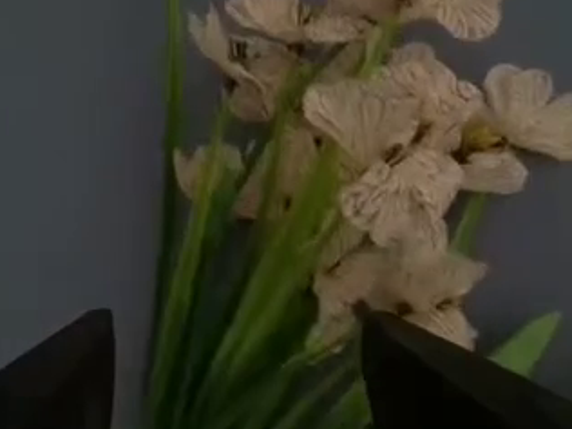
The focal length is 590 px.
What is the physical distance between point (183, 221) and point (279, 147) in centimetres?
3.8

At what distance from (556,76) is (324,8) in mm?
71

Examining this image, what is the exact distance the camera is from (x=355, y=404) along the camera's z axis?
5.68 inches

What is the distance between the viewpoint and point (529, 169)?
16.9 centimetres

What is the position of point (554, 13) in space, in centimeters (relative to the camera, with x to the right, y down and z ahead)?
(7.2, -5.5, 17.7)

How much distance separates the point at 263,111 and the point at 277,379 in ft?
0.214

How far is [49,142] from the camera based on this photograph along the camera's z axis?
0.549ft

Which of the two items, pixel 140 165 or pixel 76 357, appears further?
pixel 140 165

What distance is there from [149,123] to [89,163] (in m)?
0.021

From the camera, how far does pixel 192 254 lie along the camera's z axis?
149 mm

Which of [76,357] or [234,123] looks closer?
[76,357]

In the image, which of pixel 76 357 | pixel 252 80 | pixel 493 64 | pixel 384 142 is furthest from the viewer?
pixel 493 64

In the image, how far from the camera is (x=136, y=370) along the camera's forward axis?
0.516 ft

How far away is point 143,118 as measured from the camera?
0.169 metres

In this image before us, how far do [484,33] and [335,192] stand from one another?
4.5 cm

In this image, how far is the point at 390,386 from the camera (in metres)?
0.097

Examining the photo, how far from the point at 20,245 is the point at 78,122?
1.59 inches

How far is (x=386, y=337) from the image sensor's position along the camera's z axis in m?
0.099

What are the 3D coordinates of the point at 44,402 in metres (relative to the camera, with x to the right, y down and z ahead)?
(-0.028, 0.022, 0.065)

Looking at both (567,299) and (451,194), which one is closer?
(451,194)

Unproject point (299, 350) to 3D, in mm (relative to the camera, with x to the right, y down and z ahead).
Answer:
(3, 31, 138)

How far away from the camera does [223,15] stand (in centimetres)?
17.3

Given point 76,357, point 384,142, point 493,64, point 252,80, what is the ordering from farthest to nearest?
point 493,64
point 252,80
point 384,142
point 76,357
